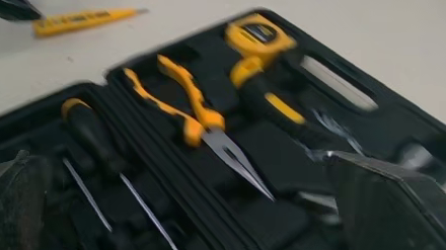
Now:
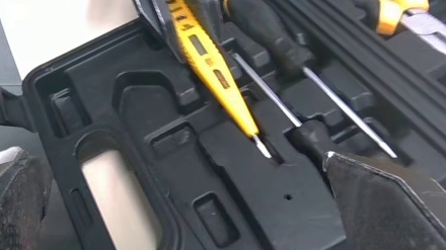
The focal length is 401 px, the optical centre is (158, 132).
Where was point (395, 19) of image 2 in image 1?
[197, 135]
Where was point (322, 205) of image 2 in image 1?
out of view
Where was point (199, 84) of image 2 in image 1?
hidden
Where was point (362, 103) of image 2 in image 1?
[162, 210]
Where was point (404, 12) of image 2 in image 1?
[204, 129]
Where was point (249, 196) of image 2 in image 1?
out of view
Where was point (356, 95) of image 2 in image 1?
[158, 203]
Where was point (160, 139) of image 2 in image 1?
out of view
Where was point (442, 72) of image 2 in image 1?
[226, 182]
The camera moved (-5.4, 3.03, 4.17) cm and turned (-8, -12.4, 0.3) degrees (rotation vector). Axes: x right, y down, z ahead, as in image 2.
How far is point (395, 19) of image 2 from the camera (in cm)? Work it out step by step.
Match in image 1: (197, 135)
Lens distortion: too large to triangulate
Estimated depth ~ 24.3 cm
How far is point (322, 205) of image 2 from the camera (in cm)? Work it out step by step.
Match in image 1: out of view, so can't triangulate
Estimated depth ~ 19.8 cm
